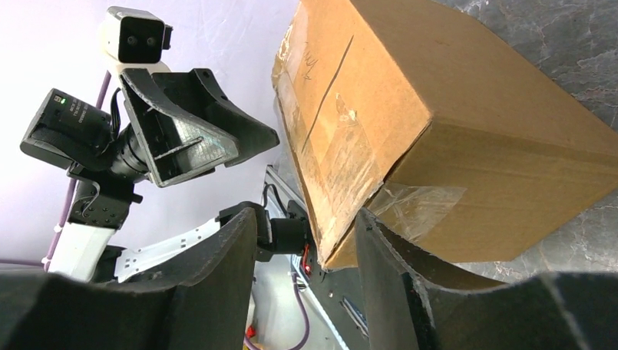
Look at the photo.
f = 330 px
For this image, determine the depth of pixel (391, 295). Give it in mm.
81

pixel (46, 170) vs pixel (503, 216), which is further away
pixel (46, 170)

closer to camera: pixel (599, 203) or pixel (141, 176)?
pixel (599, 203)

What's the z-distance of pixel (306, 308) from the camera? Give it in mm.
574

